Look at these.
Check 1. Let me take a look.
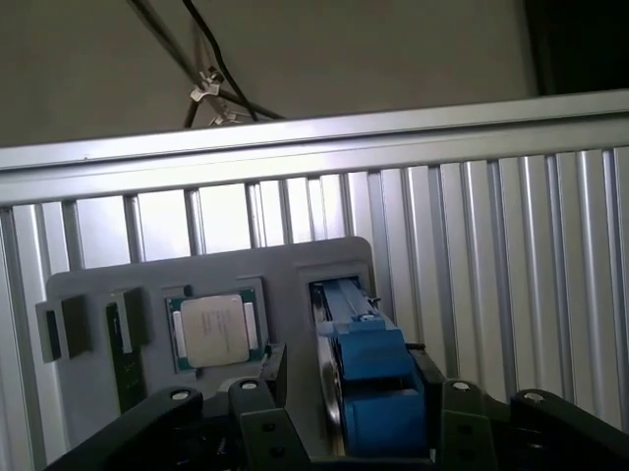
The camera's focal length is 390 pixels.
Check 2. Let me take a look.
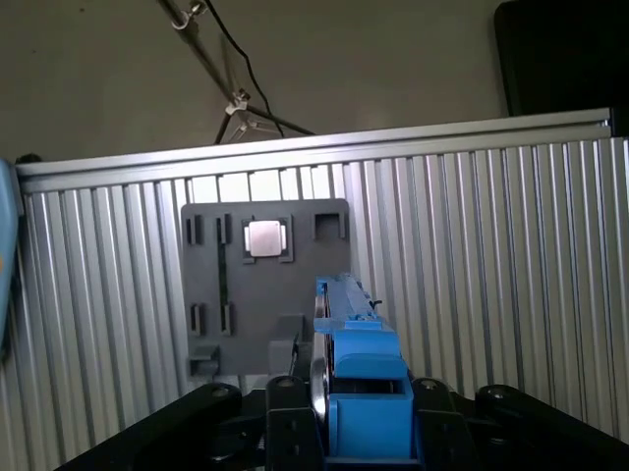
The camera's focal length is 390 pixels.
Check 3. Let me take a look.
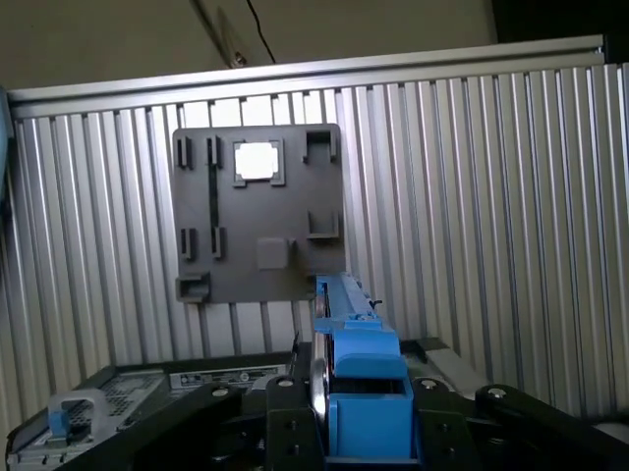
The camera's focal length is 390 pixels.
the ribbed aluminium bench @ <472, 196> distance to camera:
0.488 meters
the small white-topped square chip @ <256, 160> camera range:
0.466 meters
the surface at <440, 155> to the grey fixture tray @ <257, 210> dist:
0.238 meters
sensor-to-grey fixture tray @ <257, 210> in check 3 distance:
0.478 meters
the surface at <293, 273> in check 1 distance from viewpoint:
0.247 meters
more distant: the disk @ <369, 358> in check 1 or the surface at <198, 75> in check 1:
the surface at <198, 75> in check 1
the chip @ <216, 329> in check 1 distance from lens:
0.234 meters
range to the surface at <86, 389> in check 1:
0.243 meters
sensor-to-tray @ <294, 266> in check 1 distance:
0.247 meters
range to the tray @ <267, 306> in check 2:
0.481 meters
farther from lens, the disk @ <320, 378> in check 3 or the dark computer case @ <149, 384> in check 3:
the dark computer case
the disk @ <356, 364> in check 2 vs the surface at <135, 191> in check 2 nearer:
the disk @ <356, 364> in check 2
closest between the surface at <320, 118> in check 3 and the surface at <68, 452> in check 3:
the surface at <68, 452> in check 3
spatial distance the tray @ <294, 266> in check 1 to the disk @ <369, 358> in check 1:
0.132 meters
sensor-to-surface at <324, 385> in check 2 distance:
0.115 meters
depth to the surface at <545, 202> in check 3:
0.489 meters
